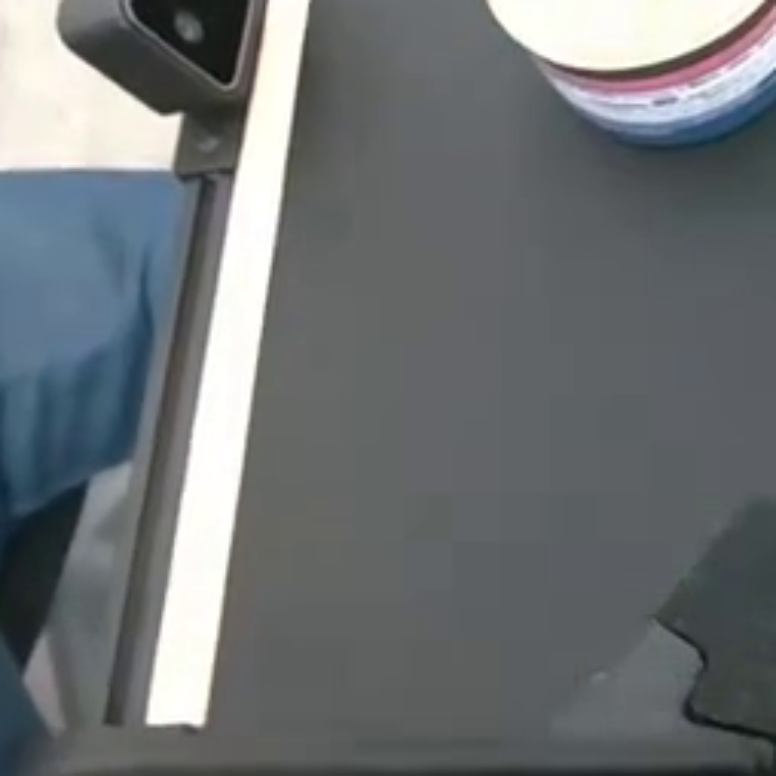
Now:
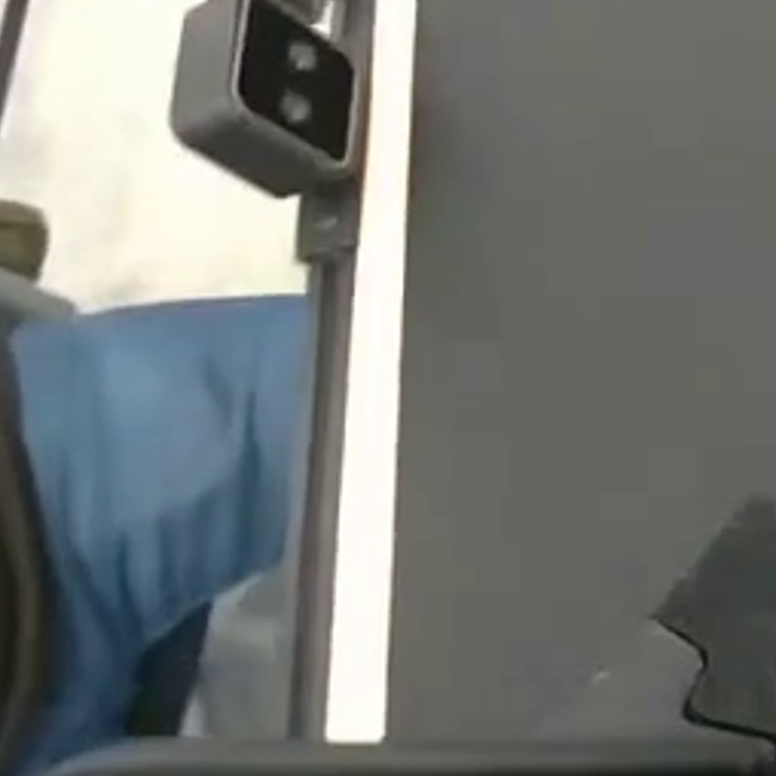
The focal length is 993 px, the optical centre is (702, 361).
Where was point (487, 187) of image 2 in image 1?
[370, 126]
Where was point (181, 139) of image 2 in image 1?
[66, 43]
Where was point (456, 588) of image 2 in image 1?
[306, 496]
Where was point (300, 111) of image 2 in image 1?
[192, 31]
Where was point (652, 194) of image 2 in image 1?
[526, 148]
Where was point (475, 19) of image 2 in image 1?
out of view
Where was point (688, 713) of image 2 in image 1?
on the gripper
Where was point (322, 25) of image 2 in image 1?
out of view
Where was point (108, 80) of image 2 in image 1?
out of view
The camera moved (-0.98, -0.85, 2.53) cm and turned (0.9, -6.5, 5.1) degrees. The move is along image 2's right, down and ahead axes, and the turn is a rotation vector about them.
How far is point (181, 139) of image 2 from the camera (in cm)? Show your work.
Match in image 1: (66, 43)
Lens distortion: too large to triangulate
Depth ≈ 27.1 cm
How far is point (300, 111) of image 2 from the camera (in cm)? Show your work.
Match in image 1: (192, 31)
Lens distortion: small
With the camera's turn undone = (192, 31) rotated by (-0.9, 6.5, -5.1) degrees = (304, 104)
Disparity in y = 104 − 111 = -7 px, too small to triangulate
Depth ≈ 28.6 cm
